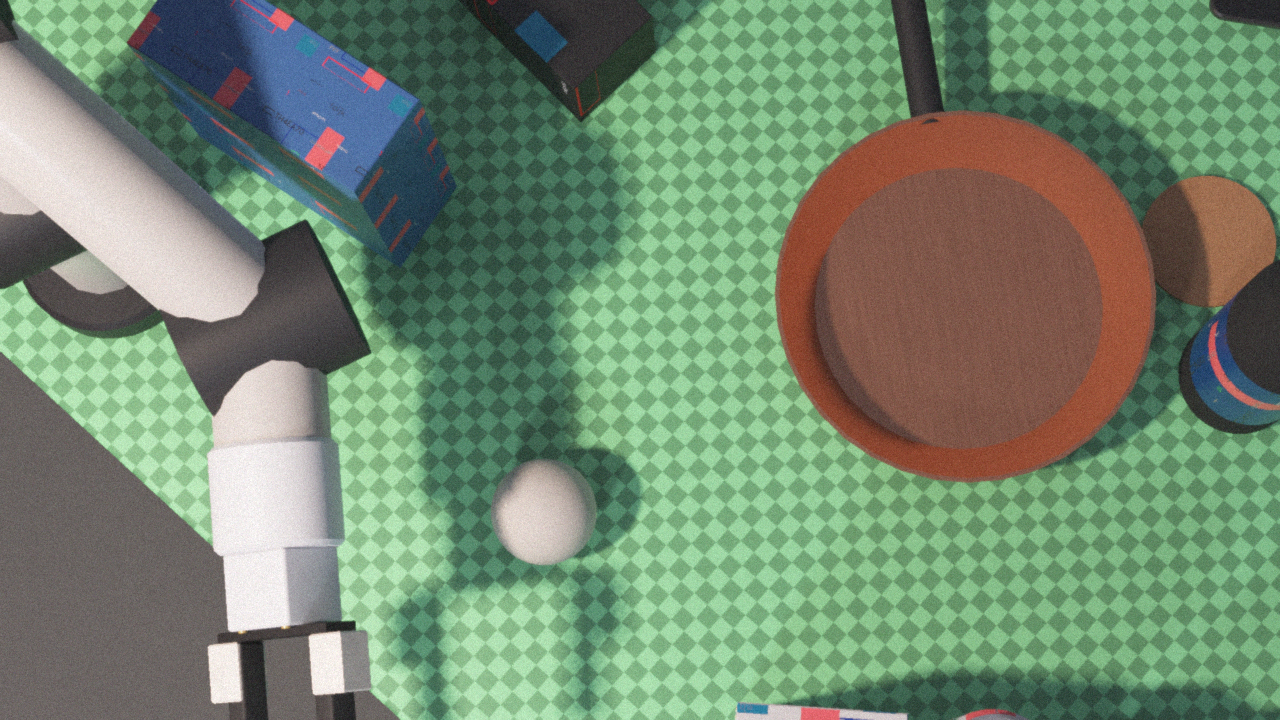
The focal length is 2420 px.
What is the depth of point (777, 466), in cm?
155.8
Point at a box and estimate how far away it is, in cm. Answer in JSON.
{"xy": [301, 116], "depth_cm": 139.6}
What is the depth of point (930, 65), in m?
1.552
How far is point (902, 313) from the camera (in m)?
1.569
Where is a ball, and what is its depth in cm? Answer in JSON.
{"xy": [543, 511], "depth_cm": 149.1}
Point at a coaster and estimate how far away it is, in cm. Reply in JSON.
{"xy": [1207, 239], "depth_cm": 157.1}
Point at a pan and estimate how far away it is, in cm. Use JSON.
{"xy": [963, 288], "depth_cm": 157.1}
